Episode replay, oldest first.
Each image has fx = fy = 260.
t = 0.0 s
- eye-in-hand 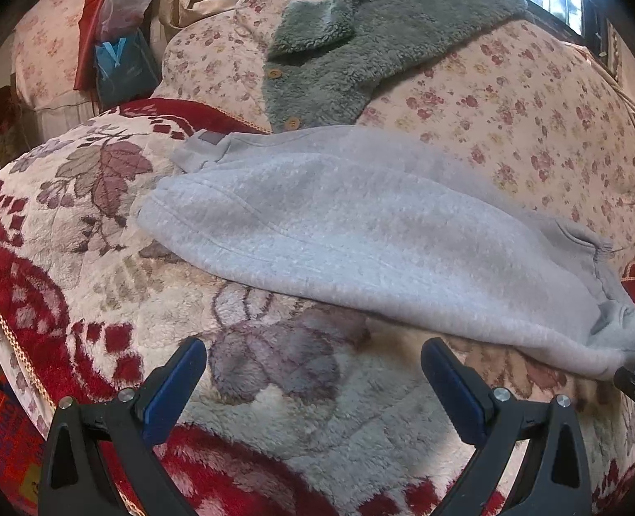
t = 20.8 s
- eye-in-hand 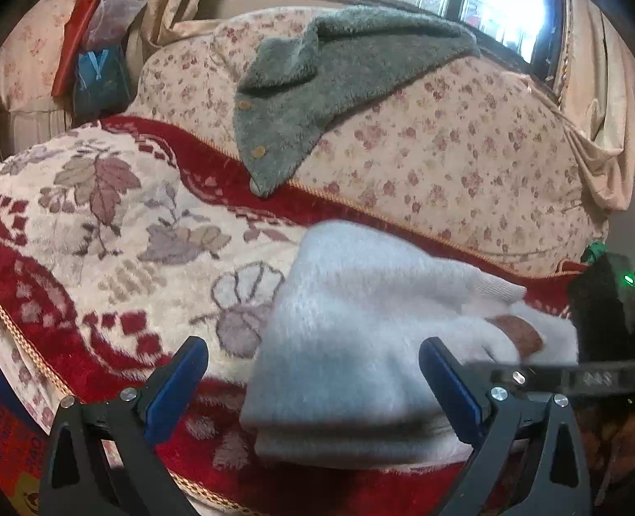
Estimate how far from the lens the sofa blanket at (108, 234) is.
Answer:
10.3in
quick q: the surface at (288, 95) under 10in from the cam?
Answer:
Nope
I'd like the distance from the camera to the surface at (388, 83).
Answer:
17.2in
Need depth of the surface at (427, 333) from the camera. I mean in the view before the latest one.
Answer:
7.1in
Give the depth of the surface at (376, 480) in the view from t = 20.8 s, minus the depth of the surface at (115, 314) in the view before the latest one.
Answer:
-1.2in
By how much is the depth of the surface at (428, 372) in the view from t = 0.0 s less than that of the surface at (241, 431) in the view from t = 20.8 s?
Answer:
1.9in
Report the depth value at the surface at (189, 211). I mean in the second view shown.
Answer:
15.3in
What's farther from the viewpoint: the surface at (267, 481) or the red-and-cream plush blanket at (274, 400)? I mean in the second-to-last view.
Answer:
The red-and-cream plush blanket at (274, 400)
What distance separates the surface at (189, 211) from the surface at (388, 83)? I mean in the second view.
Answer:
18.7in
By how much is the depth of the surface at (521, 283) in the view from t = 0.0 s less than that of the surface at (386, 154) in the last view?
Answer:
11.5in
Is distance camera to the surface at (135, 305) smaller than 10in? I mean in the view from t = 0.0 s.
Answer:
Yep
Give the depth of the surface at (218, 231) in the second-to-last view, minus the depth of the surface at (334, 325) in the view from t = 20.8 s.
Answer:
2.3in
